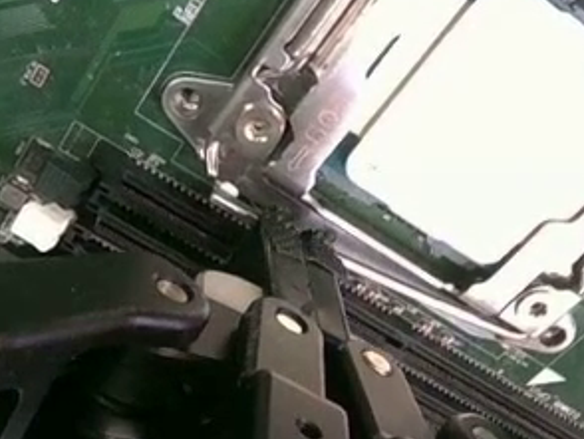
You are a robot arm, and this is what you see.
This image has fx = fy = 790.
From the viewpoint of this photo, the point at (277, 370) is 10.1 centimetres away.
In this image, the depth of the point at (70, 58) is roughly 14.3 centimetres.
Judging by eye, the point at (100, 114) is 14.8 centimetres from the camera.
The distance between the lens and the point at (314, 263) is 14.5 centimetres.
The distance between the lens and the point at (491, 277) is 16.0 centimetres.
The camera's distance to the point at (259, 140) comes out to 14.4 centimetres.
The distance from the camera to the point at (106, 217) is 15.2 centimetres.
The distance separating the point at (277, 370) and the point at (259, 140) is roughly 5.4 centimetres.
